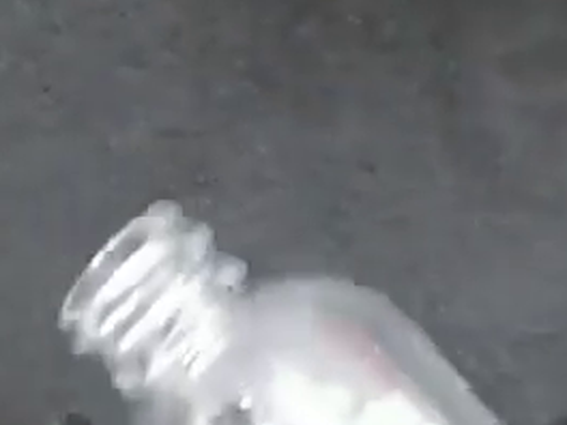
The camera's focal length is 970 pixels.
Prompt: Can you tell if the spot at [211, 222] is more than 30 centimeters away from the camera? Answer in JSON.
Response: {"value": false}

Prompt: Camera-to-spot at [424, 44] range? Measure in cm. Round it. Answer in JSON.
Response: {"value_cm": 14}

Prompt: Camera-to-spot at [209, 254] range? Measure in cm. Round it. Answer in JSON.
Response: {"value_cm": 15}

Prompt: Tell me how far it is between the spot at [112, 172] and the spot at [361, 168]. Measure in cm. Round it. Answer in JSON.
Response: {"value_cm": 4}

